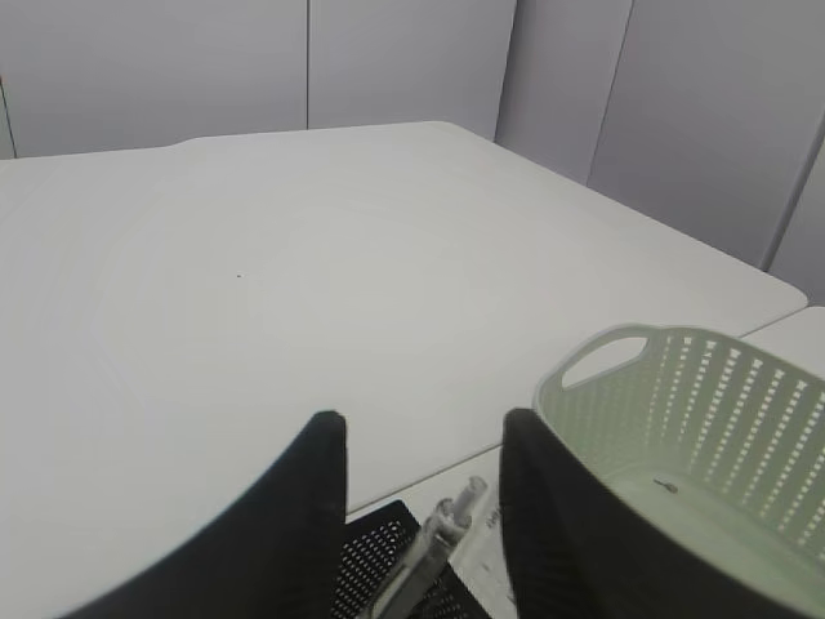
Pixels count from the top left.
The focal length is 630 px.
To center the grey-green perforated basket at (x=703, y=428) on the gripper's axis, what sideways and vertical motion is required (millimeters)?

159 mm right / 130 mm down

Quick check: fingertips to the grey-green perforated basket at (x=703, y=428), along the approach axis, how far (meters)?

0.207 m

